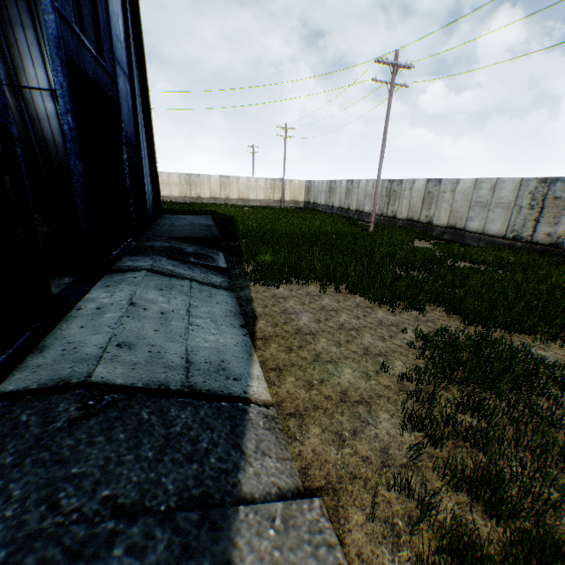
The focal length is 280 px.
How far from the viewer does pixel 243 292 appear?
7844 millimetres

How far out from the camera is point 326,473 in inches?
117

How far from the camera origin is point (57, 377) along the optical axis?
10.5 feet

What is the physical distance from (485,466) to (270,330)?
12.6ft

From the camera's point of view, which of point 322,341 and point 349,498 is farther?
point 322,341

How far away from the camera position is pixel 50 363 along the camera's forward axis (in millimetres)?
3426

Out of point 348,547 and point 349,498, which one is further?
point 349,498

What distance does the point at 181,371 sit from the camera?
12.7ft

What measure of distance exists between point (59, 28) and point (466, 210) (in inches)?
728

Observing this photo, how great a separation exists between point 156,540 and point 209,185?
126 ft

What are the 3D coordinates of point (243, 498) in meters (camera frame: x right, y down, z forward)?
(-0.35, 1.93, 2.52)

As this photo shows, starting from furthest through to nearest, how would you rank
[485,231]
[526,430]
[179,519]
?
[485,231] > [526,430] > [179,519]

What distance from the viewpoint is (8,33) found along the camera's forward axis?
1264cm

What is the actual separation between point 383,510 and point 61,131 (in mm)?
20298

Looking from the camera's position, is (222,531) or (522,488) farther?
(522,488)

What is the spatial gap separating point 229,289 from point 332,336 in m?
3.47

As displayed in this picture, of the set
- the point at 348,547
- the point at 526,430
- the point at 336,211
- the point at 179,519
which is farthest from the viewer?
the point at 336,211

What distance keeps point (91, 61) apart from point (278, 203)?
110ft

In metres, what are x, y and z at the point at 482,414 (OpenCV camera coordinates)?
(2.62, 1.73, 3.70)

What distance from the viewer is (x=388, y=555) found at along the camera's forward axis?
2.34 m

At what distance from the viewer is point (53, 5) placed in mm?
5031

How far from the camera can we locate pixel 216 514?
222cm

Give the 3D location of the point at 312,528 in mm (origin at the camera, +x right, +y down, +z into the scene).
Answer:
(249, 2009, 2309)
